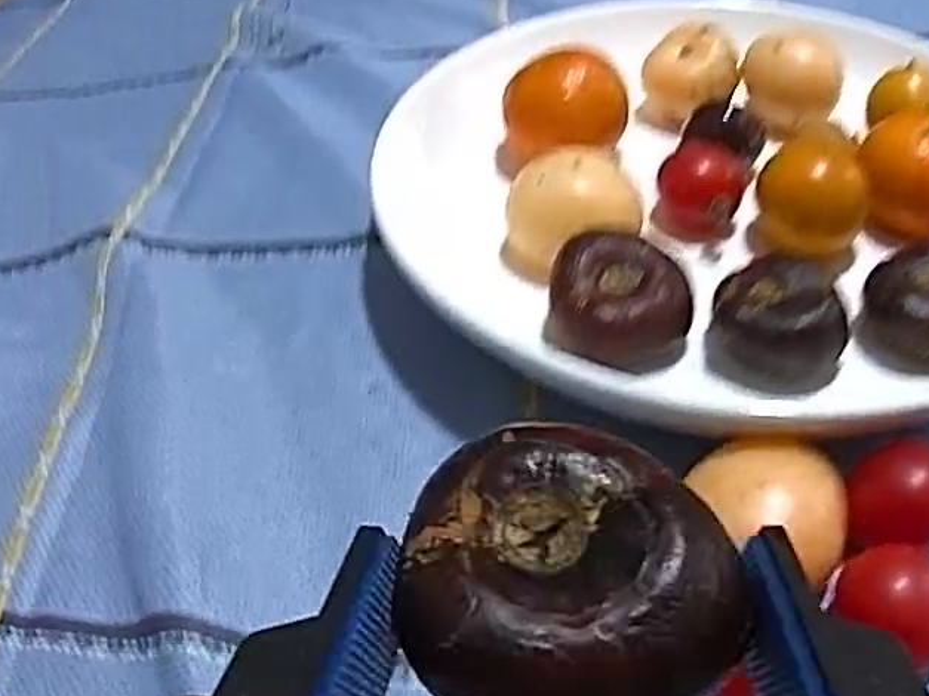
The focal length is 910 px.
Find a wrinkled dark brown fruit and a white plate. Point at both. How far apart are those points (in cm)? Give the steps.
Wrinkled dark brown fruit: at (568, 591), depth ~ 10.2 cm
White plate: at (436, 182), depth ~ 31.2 cm
Offset in the image plane ~ 9.3 cm
Depth offset = 31.2 - 10.2 = 21.0 cm
Straight-line distance = sqrt(offset in the image plane**2 + depth offset**2) = sqrt(9.3**2 + 21.0**2) = 23.0 cm
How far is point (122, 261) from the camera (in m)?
0.31
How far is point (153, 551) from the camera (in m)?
0.22
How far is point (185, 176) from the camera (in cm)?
36.4
